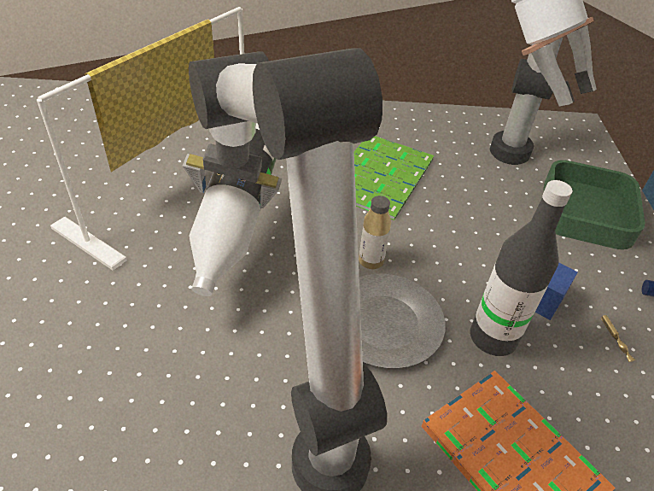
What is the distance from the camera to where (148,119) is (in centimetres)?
95.8

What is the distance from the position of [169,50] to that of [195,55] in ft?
0.198

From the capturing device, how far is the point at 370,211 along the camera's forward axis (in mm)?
919

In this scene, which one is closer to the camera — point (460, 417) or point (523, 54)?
point (523, 54)

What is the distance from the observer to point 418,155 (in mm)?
1215

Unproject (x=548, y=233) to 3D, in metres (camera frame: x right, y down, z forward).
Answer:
(0.280, -0.015, 0.721)

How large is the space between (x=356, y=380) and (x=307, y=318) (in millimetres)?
94

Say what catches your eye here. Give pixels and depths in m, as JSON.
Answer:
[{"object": "bottle", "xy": [520, 277], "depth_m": 0.753}, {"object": "plate", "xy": [398, 321], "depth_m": 0.906}, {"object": "tray", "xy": [598, 205], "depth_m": 1.143}]

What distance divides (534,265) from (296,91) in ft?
1.486

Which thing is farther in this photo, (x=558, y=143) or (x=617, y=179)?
(x=558, y=143)

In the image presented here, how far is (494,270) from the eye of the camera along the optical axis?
2.618 feet

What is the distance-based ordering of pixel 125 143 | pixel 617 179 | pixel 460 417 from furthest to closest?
pixel 617 179, pixel 125 143, pixel 460 417

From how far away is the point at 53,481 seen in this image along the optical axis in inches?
27.82

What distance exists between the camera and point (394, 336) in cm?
88.5

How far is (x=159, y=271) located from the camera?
37.71 inches

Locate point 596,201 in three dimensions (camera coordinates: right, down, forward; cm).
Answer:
(54.4, -8.8, 115.0)

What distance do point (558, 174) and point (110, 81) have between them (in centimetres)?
87.8

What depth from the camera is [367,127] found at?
457mm
